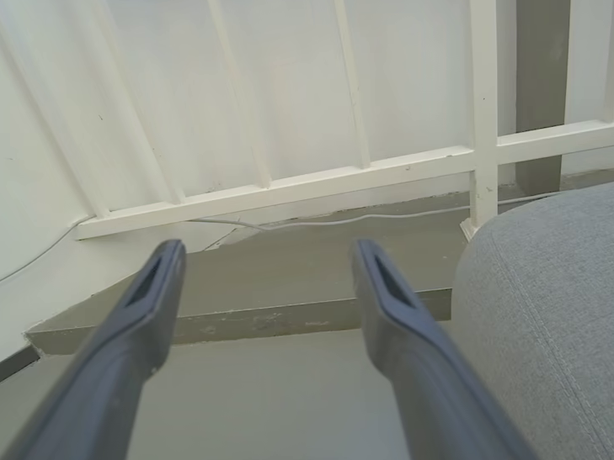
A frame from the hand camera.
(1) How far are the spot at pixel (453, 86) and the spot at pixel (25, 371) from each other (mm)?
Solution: Close to 1130 millimetres.
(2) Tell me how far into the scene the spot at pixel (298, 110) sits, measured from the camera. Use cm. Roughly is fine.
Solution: The camera is 95 centimetres from the spot at pixel (298, 110).
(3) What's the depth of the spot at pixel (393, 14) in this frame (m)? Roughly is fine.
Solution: The camera is 0.83 metres from the spot at pixel (393, 14).
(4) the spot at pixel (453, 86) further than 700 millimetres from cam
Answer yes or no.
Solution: Yes
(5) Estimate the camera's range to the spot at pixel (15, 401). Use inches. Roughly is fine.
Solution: 31 inches.
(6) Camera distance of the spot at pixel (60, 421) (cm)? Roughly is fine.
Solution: About 6 centimetres from the camera.
